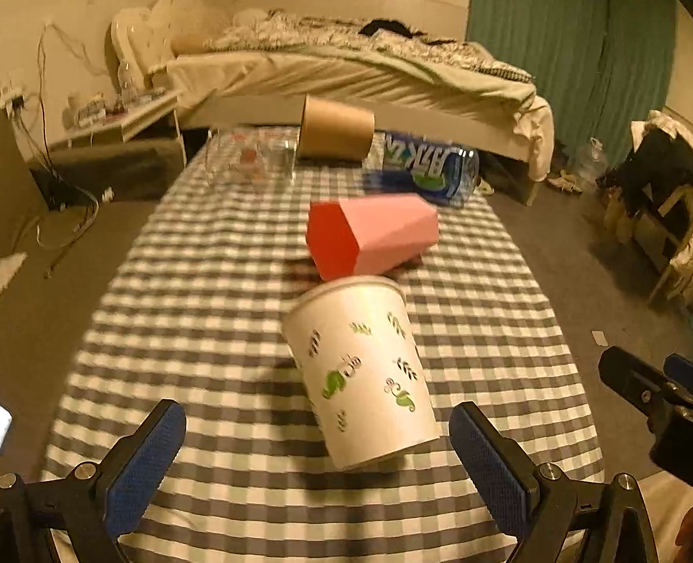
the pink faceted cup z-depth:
21.0 cm.
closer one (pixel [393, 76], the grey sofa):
Grey sofa not visible.
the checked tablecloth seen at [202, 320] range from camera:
20.8 cm.
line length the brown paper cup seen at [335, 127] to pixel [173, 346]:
30.3 cm.
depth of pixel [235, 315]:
21.5 cm.
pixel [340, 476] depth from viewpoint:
14.7 cm.
